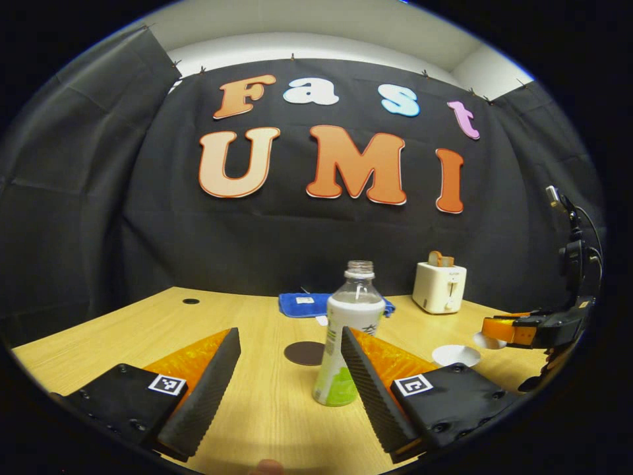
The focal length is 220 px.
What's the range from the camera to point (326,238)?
0.761 m.

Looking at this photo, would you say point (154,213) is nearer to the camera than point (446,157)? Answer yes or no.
Yes.

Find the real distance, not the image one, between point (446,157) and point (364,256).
0.701 m.

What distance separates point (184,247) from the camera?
0.723 m.

